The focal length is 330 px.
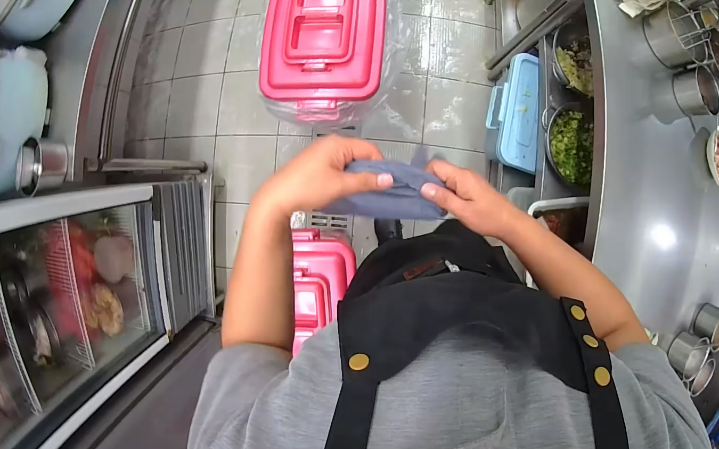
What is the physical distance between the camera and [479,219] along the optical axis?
362mm

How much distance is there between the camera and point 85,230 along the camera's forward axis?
2.594 feet

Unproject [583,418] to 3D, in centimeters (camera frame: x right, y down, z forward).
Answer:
(14.7, 12.6, 15.0)

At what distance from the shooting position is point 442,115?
127.1 centimetres

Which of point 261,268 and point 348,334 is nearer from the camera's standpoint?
point 348,334

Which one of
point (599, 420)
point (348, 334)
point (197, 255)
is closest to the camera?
point (599, 420)

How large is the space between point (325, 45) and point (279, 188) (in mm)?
555

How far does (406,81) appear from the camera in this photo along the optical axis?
4.170 ft

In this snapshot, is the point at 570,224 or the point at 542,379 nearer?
the point at 542,379

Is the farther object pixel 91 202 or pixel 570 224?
pixel 570 224

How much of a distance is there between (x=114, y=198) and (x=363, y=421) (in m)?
0.924

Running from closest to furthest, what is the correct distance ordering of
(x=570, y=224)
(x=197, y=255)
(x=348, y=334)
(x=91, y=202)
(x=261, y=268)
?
(x=348, y=334) → (x=261, y=268) → (x=91, y=202) → (x=570, y=224) → (x=197, y=255)

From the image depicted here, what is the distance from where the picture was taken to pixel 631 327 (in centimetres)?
27.4

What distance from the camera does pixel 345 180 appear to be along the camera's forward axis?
1.077 ft

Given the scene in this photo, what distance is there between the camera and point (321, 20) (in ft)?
2.290

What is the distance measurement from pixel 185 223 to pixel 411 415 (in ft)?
3.636

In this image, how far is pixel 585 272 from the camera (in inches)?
12.40

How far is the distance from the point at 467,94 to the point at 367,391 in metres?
1.311

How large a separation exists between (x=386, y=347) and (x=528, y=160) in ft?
2.787

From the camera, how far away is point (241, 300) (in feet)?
1.131

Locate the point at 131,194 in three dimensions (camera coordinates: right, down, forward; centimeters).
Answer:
(-67.7, -10.2, 79.9)

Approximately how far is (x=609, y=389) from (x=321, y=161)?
324mm

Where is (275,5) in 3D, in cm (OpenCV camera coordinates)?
(-23.4, -59.7, 72.3)
